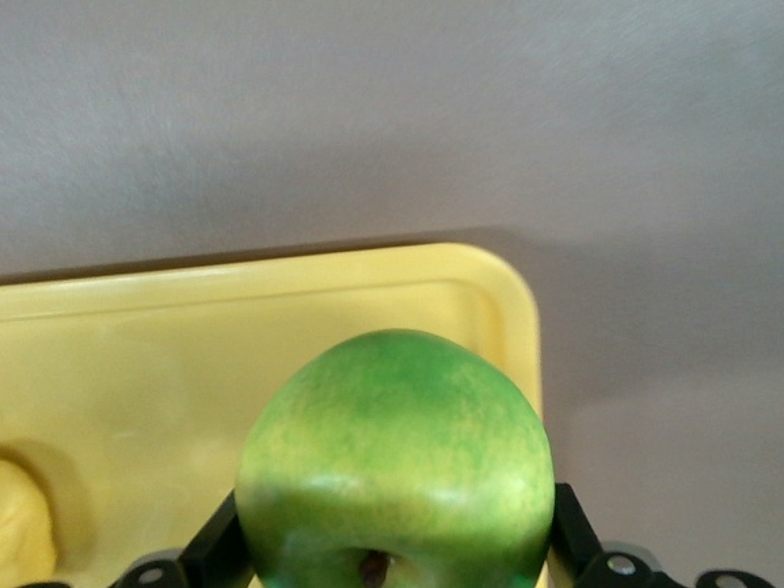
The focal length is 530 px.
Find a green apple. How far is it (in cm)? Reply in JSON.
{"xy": [396, 481], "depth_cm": 10.9}
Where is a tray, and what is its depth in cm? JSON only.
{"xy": [140, 377], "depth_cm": 25.4}
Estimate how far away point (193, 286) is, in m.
0.217
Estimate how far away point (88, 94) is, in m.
0.213
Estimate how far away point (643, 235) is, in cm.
22.9
